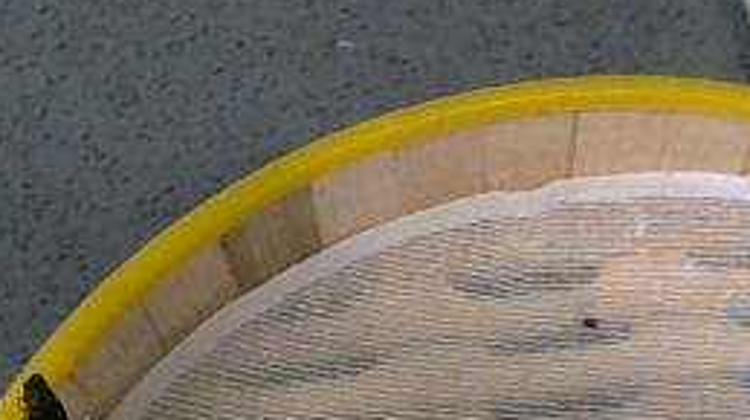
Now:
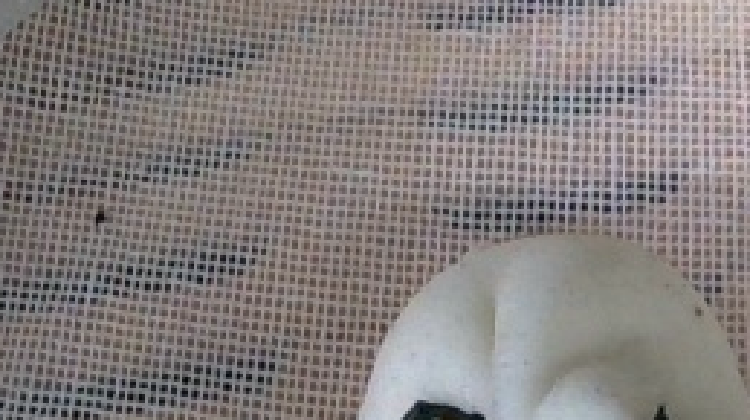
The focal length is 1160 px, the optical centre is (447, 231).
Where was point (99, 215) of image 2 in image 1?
out of view
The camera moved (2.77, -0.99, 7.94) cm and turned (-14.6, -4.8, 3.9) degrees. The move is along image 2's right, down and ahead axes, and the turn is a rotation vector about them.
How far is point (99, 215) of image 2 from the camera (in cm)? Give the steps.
In image 1: out of view, so can't triangulate
Estimated depth ≈ 13.7 cm
